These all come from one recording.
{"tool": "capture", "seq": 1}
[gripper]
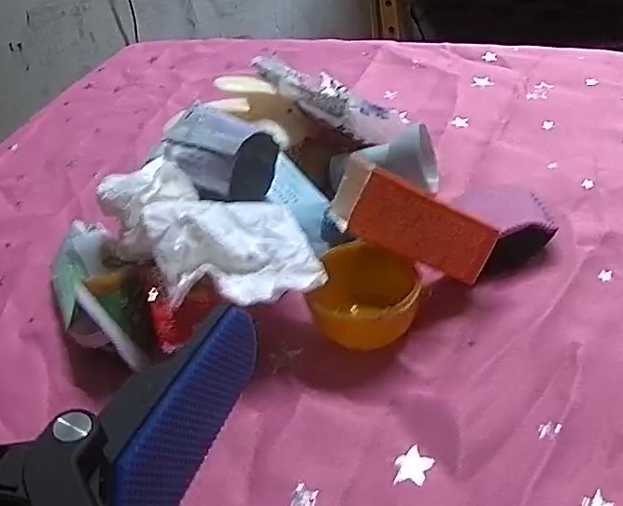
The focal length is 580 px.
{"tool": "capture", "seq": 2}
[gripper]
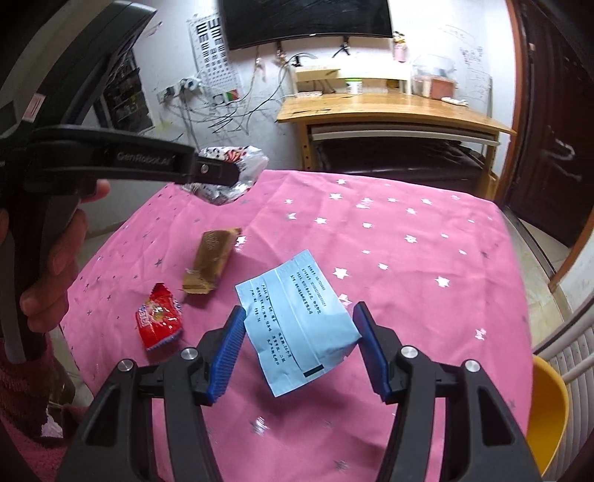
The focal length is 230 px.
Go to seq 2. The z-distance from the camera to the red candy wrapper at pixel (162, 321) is 14.8 cm.
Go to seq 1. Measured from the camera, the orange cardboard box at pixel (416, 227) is 19.4 cm away.
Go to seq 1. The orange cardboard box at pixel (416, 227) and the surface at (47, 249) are 21.0 cm apart.
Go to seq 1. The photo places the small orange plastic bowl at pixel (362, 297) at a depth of 21.6 cm.
